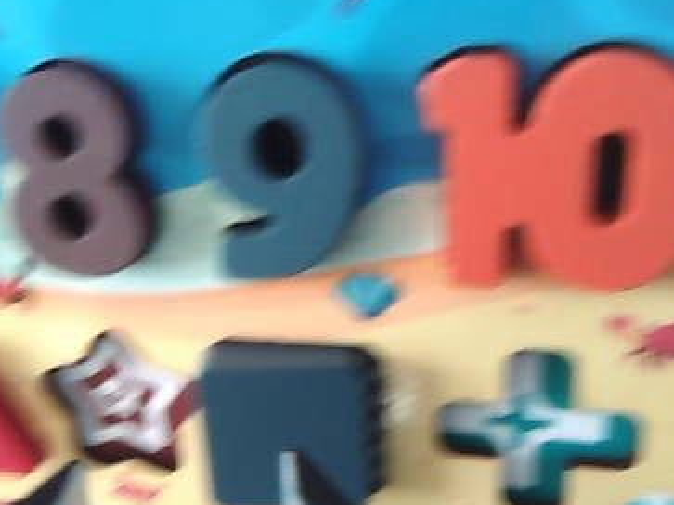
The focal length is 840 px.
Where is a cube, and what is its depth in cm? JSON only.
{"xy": [290, 422], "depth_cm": 16.3}
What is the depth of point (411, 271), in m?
0.152
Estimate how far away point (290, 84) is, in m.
0.138
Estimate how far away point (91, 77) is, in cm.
14.9
